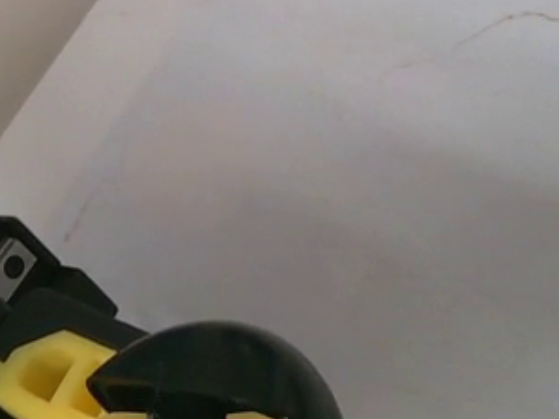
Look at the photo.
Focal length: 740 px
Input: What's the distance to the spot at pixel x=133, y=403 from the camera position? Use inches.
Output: 4.5 inches
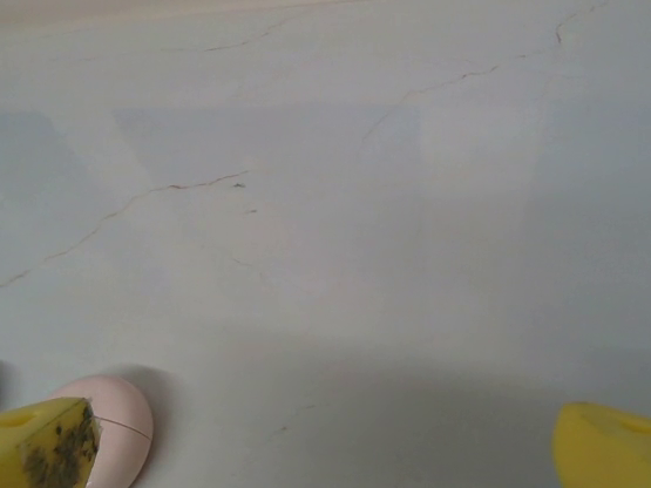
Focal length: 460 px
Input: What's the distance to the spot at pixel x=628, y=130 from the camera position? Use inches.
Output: 9.1 inches
